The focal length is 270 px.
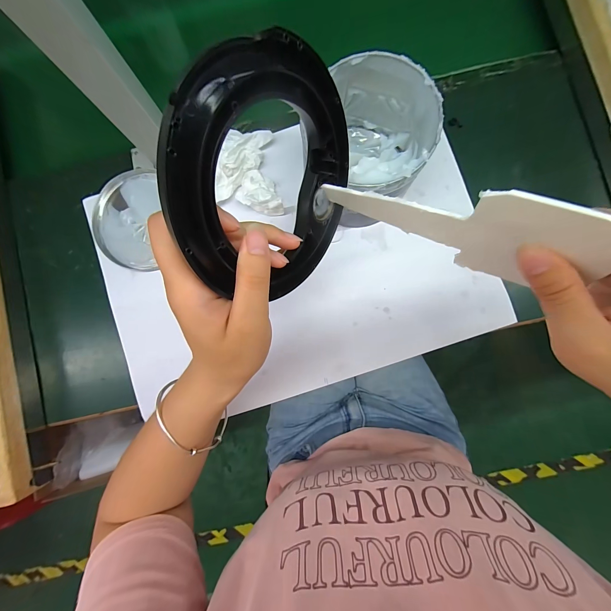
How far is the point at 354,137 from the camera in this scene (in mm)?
351

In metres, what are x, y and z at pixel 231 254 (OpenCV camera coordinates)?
(-0.040, -0.027, 0.143)

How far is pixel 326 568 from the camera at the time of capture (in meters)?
0.180

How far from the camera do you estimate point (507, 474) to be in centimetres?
102.5

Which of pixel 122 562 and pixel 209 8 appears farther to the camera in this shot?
pixel 209 8

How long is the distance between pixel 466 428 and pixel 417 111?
1.149 metres

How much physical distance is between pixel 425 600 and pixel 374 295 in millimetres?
259

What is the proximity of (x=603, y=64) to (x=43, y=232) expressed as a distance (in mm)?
742

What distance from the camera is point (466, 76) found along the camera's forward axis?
0.349 m

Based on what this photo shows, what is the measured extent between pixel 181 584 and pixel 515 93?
0.614 meters

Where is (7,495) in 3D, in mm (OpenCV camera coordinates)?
(-325, 207, 294)

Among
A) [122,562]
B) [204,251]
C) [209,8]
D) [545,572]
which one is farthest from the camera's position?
[209,8]

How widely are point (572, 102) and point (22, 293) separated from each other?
0.743m

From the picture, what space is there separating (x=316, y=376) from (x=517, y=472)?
3.931 ft

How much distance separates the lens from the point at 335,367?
33.6 cm

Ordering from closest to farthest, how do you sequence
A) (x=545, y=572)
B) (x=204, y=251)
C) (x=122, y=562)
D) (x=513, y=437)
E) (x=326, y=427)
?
(x=204, y=251) → (x=545, y=572) → (x=122, y=562) → (x=326, y=427) → (x=513, y=437)

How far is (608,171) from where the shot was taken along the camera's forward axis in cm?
33.1

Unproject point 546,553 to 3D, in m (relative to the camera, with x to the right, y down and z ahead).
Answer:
(0.155, 0.160, 0.173)

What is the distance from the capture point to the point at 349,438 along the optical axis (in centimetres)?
37.1

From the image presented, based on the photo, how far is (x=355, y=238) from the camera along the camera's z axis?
1.121 feet

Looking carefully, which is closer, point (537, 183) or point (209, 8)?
point (537, 183)

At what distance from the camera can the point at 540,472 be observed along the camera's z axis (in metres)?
1.038
